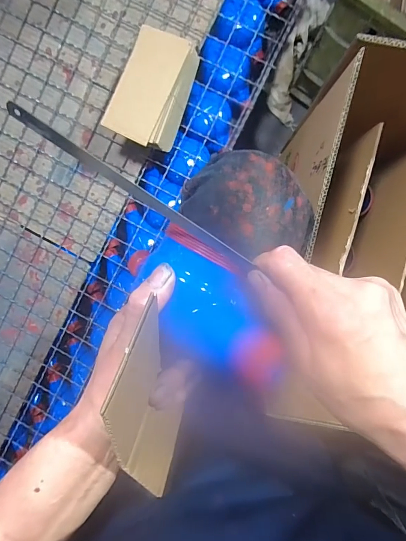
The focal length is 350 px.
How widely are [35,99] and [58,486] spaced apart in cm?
56.7

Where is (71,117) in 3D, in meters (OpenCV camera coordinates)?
(-0.215, -0.252, 0.574)

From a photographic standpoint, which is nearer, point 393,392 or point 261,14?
point 393,392

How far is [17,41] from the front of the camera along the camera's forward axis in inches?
21.93

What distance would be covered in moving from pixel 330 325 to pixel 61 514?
0.217 m

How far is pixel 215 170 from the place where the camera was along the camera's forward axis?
1.028 feet

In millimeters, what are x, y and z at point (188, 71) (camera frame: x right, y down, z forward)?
(-21, -293, 514)

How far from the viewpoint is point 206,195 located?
11.94 inches

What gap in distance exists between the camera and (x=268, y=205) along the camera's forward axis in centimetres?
28.9

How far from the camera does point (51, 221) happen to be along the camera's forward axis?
0.585 metres

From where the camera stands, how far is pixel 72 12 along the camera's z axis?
555mm

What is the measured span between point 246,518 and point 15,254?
533 mm

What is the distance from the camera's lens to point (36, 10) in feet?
1.818

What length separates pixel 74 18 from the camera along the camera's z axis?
1.823 ft

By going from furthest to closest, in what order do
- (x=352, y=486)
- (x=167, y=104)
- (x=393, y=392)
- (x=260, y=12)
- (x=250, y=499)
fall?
(x=260, y=12), (x=167, y=104), (x=352, y=486), (x=250, y=499), (x=393, y=392)

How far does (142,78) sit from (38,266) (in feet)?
1.109

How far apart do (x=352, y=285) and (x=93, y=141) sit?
0.514 meters

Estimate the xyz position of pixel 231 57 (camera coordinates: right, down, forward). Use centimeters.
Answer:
(4.6, -34.1, 55.9)

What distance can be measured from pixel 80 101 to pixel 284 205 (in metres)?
0.448

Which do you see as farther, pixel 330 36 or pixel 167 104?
pixel 330 36

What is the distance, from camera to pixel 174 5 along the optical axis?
55.0cm

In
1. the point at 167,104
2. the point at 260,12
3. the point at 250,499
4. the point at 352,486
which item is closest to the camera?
the point at 250,499

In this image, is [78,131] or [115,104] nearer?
[115,104]
